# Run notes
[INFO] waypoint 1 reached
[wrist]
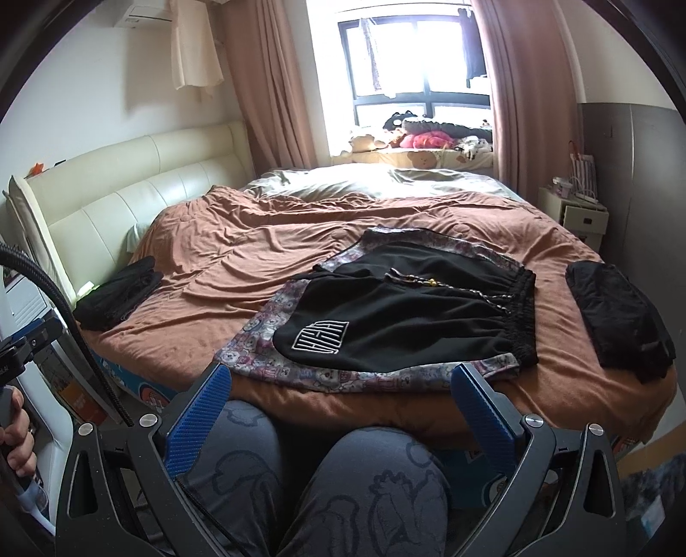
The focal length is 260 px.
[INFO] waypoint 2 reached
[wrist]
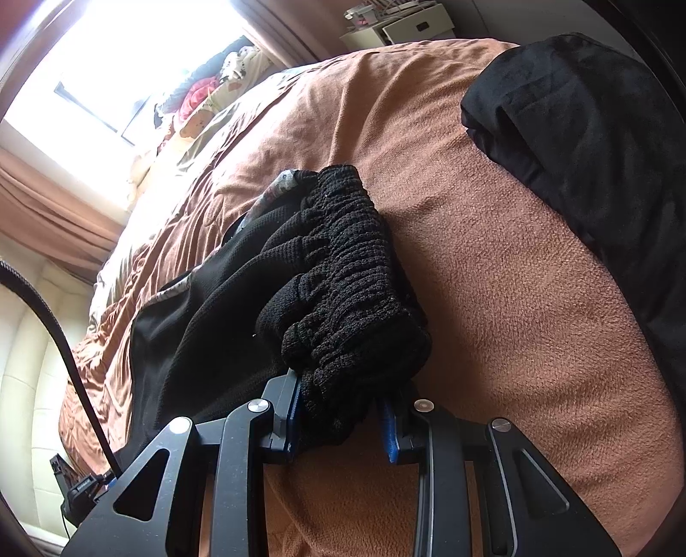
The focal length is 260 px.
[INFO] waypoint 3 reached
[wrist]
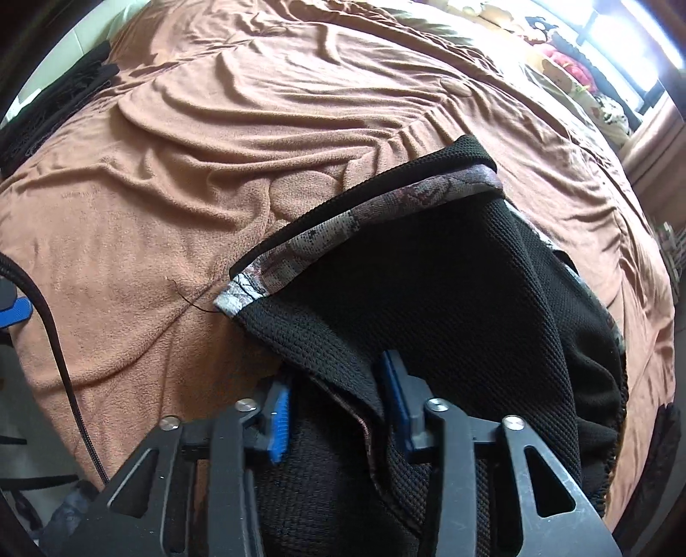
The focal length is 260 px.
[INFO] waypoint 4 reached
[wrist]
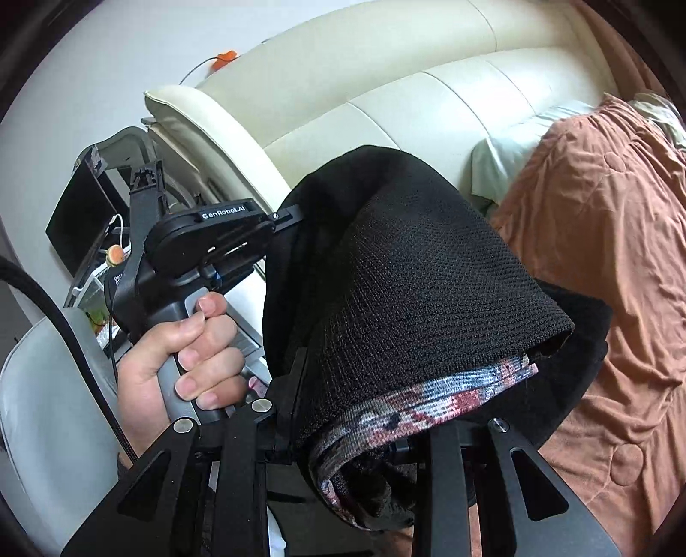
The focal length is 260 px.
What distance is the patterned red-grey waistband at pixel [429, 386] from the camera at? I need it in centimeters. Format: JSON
{"result_cm": 7.6}
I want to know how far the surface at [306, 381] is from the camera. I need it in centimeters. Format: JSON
{"result_cm": 10.0}
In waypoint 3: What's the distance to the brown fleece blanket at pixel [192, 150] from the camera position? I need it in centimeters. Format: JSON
{"result_cm": 17.7}
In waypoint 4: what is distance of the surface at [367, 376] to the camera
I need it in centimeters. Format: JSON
{"result_cm": 8.3}
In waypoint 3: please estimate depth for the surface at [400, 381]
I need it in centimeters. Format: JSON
{"result_cm": 9.9}
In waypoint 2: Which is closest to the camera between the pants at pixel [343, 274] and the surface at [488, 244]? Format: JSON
{"result": "pants at pixel [343, 274]"}
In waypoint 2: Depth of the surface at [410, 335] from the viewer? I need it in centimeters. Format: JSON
{"result_cm": 8.4}
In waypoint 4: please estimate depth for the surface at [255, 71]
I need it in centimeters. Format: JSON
{"result_cm": 44.1}
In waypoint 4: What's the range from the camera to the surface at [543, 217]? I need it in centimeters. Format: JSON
{"result_cm": 30.2}
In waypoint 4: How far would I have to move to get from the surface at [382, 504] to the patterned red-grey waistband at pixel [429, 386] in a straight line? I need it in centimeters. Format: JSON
{"result_cm": 5.7}
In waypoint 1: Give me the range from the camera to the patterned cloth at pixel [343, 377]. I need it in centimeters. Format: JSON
{"result_cm": 33.1}
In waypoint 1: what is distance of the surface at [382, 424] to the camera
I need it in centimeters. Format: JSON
{"result_cm": 28.6}
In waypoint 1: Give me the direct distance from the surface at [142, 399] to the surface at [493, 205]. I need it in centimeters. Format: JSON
{"result_cm": 135.8}
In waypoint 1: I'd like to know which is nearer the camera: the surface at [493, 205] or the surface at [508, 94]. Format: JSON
{"result": "surface at [493, 205]"}
